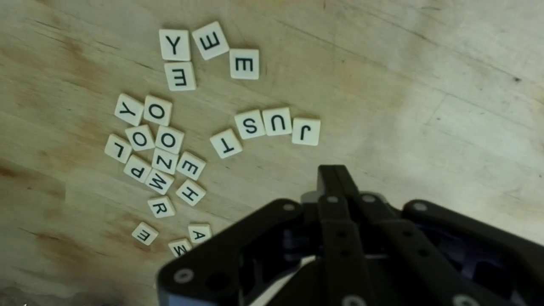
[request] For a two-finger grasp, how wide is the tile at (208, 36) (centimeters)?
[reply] 2
